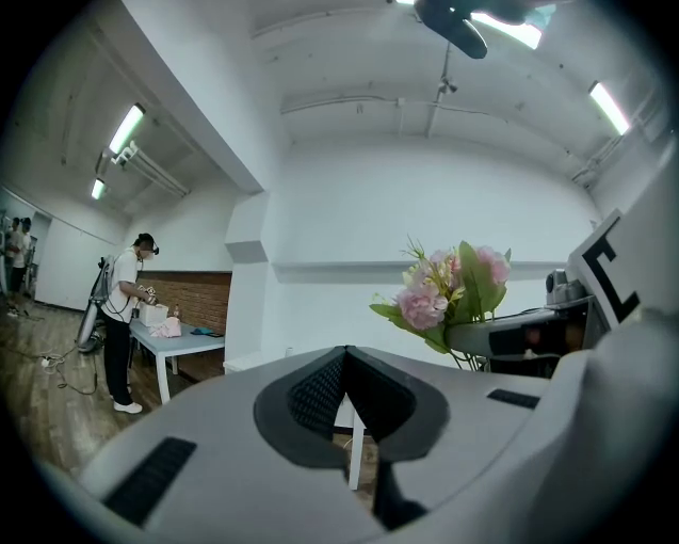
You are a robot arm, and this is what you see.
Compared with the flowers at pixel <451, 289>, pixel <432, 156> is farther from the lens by 1.153 metres.
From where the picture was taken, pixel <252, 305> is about 1.148 metres away.
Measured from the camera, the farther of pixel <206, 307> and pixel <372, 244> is pixel <206, 307>.
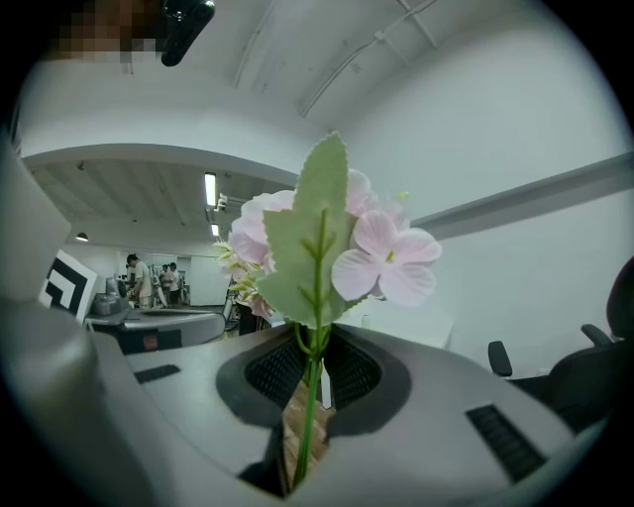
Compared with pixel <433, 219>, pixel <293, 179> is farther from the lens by 0.482 metres.
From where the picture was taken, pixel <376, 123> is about 1.057 metres away.
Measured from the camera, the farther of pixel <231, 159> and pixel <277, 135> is pixel <277, 135>.
